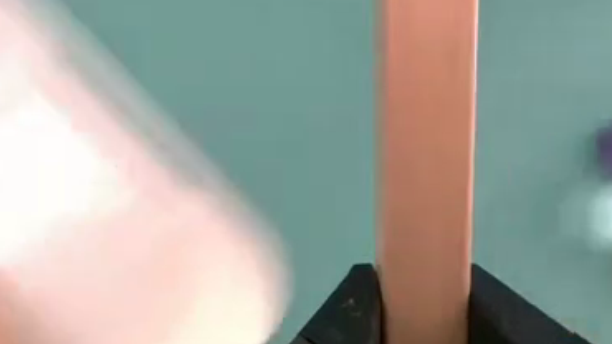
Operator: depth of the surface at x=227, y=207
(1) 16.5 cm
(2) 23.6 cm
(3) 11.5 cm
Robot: 2
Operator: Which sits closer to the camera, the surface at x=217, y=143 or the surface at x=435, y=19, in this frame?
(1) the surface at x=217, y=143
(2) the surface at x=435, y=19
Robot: 2
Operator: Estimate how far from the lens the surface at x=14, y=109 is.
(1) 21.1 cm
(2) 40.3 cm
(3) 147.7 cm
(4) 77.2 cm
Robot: 1
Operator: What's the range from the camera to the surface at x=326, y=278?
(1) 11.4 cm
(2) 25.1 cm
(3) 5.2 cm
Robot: 2
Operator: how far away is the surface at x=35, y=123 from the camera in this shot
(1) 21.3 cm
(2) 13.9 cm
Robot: 1
